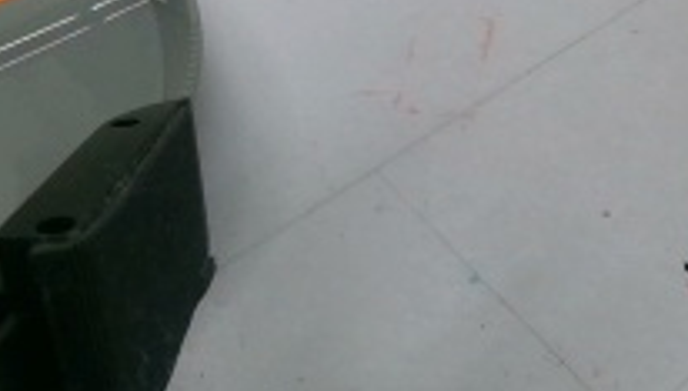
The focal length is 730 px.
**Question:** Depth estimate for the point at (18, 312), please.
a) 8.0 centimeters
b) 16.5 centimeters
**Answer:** a) 8.0 centimeters

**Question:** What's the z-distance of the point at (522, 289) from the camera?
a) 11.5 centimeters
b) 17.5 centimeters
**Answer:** b) 17.5 centimeters

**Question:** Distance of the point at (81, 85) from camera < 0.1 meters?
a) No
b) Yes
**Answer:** a) No

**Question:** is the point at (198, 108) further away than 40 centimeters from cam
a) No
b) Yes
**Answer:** a) No

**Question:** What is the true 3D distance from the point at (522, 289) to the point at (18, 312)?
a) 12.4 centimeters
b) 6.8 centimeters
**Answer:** a) 12.4 centimeters

